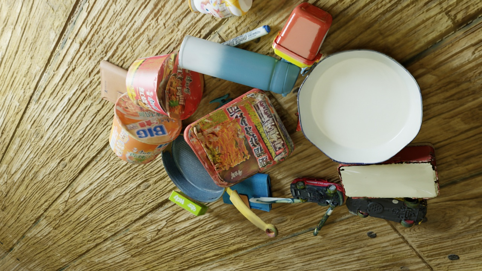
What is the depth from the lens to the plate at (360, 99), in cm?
60.2
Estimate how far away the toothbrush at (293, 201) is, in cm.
81.0
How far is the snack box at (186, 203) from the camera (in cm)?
91.5
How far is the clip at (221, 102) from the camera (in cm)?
75.1
